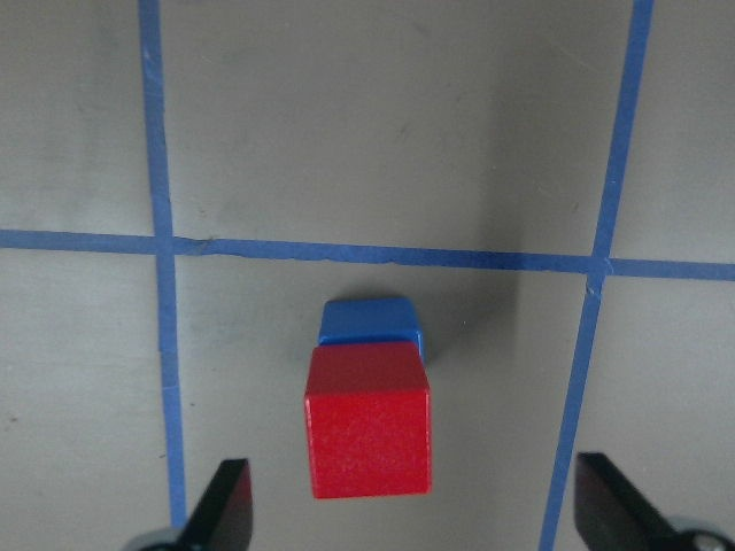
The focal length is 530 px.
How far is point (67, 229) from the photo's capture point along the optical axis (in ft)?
0.92

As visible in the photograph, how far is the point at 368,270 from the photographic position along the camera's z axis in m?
0.29

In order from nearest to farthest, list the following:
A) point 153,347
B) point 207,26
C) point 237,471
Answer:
point 237,471 < point 207,26 < point 153,347

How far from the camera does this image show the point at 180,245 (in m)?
0.28

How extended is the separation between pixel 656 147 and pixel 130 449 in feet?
1.12

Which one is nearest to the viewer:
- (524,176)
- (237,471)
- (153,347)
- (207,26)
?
(237,471)

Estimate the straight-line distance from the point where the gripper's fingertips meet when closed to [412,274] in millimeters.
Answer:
146

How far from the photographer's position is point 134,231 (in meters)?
0.28

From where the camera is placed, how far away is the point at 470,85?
0.27 meters

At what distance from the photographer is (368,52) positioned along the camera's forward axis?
10.28 inches

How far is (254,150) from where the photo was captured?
10.72 inches

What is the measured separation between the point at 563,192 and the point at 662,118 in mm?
61

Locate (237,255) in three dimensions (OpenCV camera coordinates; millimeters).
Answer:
(-71, -11, 287)

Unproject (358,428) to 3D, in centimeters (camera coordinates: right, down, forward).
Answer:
(-0.4, 6.0, 20.8)

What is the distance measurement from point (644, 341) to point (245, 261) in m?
0.23

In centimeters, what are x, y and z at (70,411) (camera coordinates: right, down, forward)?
(-17.4, 7.9, 30.9)

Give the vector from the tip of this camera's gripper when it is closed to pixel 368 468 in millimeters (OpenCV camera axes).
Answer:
(-12, 19, 52)

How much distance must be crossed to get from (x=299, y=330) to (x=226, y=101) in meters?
0.13

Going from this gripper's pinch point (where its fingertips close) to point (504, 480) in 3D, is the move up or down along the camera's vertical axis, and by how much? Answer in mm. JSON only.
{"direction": "down", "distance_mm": 70}

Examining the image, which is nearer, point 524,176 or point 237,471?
point 237,471

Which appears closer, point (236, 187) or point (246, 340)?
point (236, 187)

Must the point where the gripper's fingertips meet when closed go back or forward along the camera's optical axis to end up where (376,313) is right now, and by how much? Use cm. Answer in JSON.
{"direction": "forward", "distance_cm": 11.6}

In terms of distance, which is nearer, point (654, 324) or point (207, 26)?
point (207, 26)

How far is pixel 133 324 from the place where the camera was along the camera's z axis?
296 mm

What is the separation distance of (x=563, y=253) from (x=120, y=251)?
0.785 ft

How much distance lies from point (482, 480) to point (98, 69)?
31.3 centimetres

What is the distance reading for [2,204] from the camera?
27.6 cm
